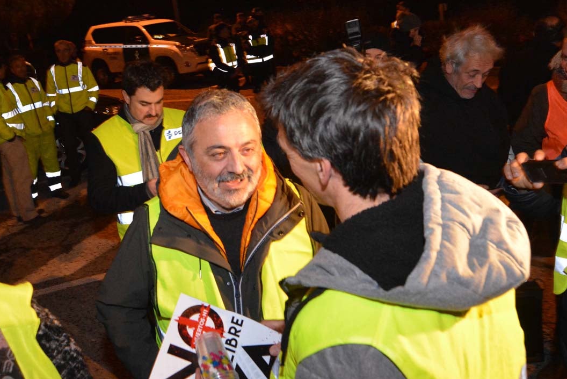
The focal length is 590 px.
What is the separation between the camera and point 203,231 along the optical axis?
7.81 feet

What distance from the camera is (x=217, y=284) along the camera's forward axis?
94.3 inches

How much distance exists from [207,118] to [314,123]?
1.16m

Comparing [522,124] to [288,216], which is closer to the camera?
[288,216]

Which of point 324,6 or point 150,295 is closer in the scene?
point 150,295

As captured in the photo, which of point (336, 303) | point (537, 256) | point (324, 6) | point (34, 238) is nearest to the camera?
point (336, 303)

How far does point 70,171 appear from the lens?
8.94 meters

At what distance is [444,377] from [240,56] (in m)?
12.7

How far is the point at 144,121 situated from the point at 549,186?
7.89ft

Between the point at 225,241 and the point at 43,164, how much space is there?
21.1 ft

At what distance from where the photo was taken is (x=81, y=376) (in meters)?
1.96

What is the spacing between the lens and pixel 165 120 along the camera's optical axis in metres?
3.91

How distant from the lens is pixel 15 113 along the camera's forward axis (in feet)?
24.6

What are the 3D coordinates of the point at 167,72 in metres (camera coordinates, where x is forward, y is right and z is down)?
(4.24, -0.83, -0.83)

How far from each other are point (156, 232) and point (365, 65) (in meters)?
1.19

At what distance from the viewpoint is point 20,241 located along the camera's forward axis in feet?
23.4

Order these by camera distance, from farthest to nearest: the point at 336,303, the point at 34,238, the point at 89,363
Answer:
the point at 34,238 → the point at 89,363 → the point at 336,303

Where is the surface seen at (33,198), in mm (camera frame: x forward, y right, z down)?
(7870, -3307, 114)

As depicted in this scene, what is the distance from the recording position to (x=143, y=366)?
2.44 m

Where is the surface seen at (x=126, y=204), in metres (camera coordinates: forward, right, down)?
(3.46, -0.91, 0.08)

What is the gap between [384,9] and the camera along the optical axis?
23.4m

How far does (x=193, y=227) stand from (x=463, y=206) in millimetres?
1248

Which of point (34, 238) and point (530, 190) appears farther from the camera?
point (34, 238)
